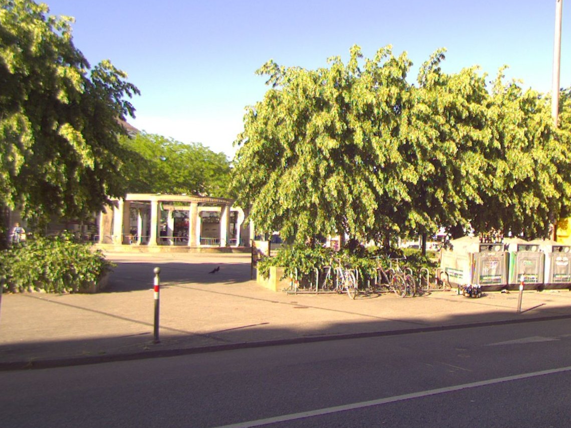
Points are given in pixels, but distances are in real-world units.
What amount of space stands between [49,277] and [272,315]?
6238mm

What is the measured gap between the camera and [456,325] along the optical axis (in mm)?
9124

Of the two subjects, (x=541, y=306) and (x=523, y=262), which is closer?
(x=541, y=306)

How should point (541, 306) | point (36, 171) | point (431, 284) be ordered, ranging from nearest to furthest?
1. point (541, 306)
2. point (36, 171)
3. point (431, 284)

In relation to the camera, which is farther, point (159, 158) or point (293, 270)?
point (159, 158)

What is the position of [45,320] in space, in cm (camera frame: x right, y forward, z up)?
(-394, 865, -172)

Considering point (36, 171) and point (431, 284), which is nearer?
point (36, 171)

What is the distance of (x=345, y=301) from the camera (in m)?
11.4

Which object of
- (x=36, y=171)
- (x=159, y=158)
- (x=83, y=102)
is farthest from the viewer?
(x=159, y=158)

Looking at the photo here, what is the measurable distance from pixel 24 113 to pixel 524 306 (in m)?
12.5

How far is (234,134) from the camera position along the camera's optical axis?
14300 millimetres

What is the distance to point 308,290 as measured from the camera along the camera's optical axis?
13.0m

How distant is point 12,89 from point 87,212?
3.10m

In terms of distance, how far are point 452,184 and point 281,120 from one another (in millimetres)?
5763

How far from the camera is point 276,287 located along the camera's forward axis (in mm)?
13457

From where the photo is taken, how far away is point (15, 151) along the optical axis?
1136cm

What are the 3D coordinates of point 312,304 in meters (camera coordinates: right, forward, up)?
(0.60, 10.82, -1.91)

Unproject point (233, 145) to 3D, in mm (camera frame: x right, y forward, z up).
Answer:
(-1490, 15029, 1936)

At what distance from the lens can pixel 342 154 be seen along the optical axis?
45.7 ft

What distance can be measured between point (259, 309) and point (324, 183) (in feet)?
14.4

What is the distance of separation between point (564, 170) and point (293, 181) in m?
10.6

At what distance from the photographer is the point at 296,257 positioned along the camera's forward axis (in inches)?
535

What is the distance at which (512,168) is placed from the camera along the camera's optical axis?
15.3 meters
